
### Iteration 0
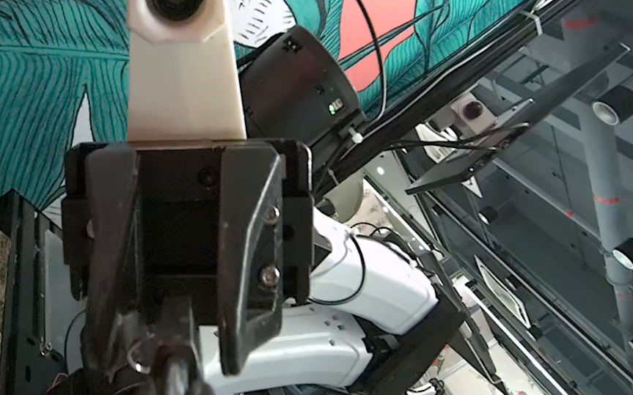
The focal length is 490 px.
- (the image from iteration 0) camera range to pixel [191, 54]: 180 mm.
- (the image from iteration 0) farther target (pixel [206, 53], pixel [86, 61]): Pixel [86, 61].

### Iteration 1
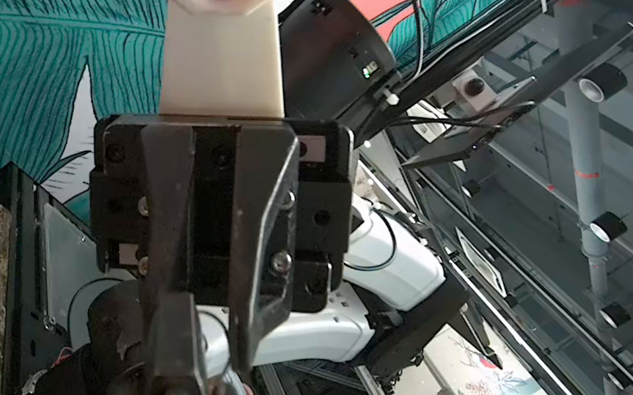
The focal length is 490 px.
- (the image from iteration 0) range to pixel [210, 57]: 183 mm.
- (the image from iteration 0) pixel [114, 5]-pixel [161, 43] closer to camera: Pixel [161, 43].
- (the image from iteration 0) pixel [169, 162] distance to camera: 181 mm.
